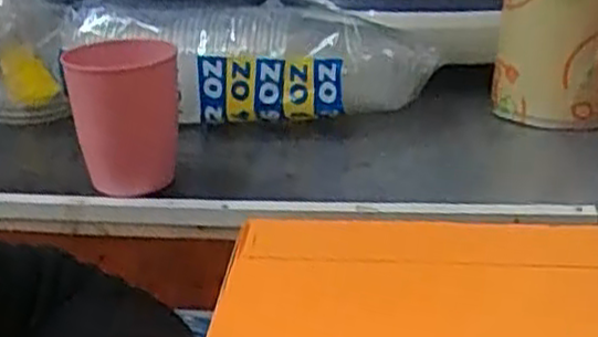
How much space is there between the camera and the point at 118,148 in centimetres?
53.9

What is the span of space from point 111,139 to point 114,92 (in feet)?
0.133

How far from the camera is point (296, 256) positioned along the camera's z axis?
0.475 m

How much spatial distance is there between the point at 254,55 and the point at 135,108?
0.151m

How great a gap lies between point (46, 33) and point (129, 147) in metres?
0.201

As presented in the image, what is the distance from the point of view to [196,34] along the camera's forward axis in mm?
659

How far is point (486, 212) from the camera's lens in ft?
1.681

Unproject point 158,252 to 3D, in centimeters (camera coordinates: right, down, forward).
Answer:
(-9.6, 5.7, 55.7)

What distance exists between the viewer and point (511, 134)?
0.639 meters

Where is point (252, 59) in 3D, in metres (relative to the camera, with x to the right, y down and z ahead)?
(-0.036, -0.084, 0.635)

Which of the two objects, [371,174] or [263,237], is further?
[371,174]

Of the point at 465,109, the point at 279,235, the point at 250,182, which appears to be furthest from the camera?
the point at 465,109

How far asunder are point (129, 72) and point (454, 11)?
11.83 inches

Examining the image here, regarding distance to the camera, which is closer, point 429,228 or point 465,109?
point 429,228

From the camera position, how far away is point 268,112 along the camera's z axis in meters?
0.647

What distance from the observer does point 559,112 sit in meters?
0.640

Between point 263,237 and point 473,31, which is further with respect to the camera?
point 473,31

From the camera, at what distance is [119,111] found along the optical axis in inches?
20.47

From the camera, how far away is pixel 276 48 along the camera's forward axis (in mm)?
631

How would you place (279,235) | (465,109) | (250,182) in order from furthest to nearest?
1. (465,109)
2. (250,182)
3. (279,235)

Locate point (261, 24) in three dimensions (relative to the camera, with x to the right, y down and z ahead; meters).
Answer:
(-0.029, -0.111, 0.635)

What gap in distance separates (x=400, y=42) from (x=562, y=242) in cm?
21.4

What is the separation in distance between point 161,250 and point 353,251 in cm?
14.6
